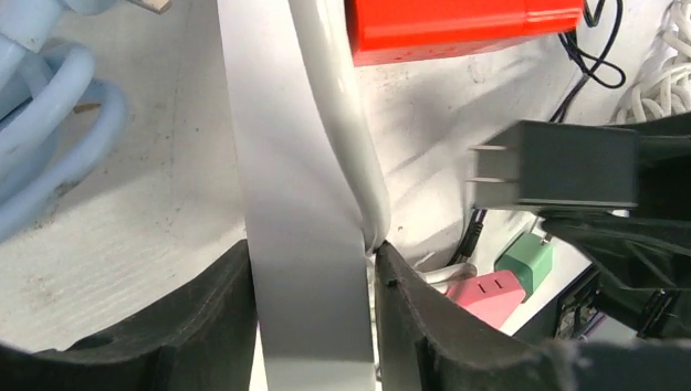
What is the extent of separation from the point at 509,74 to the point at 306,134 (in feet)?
0.73

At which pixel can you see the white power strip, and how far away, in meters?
(293, 201), 0.122 meters

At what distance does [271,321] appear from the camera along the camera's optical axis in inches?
5.03

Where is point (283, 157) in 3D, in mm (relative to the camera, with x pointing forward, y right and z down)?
(119, -15, -9)

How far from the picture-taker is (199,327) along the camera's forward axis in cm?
8.1

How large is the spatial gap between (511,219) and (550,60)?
12.4 centimetres

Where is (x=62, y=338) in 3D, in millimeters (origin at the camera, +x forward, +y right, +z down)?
(175, -106, 53)

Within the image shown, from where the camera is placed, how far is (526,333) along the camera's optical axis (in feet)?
1.69

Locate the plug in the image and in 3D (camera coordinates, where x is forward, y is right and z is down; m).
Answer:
(557, 162), at (0.177, 0.078, -0.012)

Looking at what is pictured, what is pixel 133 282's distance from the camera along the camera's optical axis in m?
0.18

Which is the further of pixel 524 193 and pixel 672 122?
pixel 672 122

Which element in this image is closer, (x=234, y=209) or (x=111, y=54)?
(x=111, y=54)

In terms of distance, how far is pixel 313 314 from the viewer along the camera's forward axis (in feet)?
0.42

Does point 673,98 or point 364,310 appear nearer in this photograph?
point 364,310

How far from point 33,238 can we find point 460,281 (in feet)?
0.83

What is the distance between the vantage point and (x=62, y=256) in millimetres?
163

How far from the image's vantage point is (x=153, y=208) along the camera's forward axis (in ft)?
0.58

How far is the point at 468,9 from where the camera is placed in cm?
11.9
